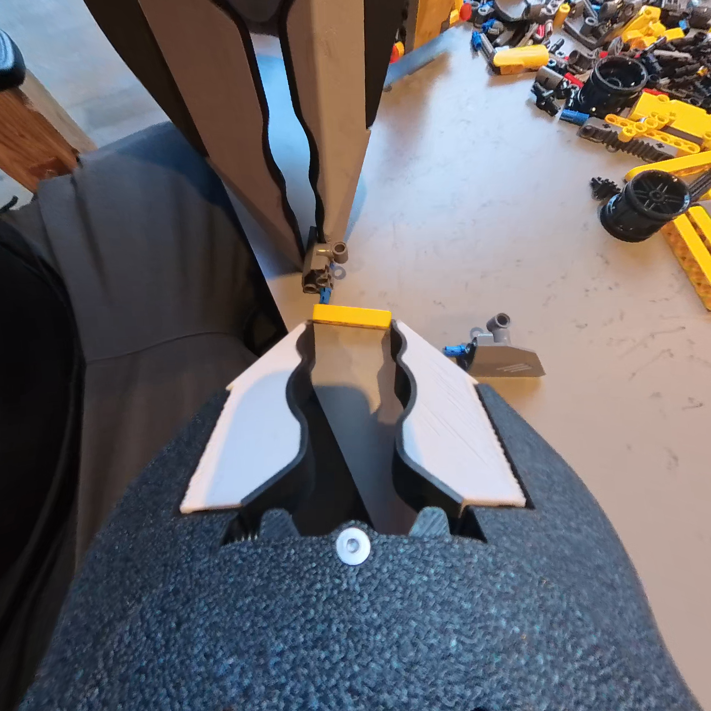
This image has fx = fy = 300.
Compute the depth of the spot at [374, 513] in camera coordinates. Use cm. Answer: 13.0 cm
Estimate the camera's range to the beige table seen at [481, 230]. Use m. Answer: 0.172 m
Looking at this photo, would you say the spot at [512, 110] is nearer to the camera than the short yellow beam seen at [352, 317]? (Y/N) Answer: N
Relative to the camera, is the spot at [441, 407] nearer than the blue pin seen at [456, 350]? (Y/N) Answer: Y
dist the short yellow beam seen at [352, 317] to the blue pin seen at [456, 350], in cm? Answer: 5.4 cm
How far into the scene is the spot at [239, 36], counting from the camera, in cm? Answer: 9.1 cm
